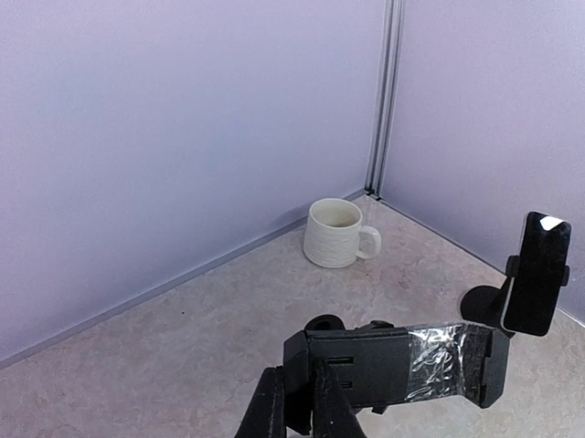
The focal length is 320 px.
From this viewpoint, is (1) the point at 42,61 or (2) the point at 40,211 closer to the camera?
(1) the point at 42,61

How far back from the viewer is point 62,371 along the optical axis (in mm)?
344

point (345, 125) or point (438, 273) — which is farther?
point (345, 125)

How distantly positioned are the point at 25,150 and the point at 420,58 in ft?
2.329

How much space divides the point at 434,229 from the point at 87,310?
0.739 meters

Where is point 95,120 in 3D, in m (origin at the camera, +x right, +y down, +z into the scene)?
(-0.249, -0.124, 0.341)

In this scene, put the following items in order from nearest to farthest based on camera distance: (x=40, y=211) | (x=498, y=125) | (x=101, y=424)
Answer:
(x=101, y=424)
(x=40, y=211)
(x=498, y=125)

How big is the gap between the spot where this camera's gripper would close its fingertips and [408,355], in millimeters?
37

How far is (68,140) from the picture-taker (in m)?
0.327

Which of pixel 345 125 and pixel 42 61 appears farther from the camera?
pixel 345 125

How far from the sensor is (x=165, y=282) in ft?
1.736

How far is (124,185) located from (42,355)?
0.981 ft

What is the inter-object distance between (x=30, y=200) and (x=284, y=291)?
39.8cm

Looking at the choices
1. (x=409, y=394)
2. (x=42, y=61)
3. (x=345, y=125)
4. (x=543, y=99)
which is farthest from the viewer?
(x=345, y=125)

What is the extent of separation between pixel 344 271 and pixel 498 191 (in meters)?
0.359

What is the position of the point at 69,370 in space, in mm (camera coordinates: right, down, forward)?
(-320, 216, 347)

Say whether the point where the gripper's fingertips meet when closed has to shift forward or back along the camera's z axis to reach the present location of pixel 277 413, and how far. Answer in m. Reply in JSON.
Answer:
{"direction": "back", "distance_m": 0.026}

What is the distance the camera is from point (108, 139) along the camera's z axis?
36.3 centimetres

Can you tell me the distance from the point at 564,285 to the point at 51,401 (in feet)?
2.224

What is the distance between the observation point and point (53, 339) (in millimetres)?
400

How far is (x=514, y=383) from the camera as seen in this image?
345 mm

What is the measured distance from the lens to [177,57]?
1.225ft

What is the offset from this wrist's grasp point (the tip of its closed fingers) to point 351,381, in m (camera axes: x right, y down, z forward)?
(0.018, 0.002, 0.001)

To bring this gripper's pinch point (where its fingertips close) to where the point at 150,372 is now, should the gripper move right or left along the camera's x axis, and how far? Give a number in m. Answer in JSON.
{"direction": "left", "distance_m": 0.192}

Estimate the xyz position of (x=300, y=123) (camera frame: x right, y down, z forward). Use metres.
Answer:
(0.013, -0.175, 0.574)

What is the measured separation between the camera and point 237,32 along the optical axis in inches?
16.08

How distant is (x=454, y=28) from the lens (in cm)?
49.8
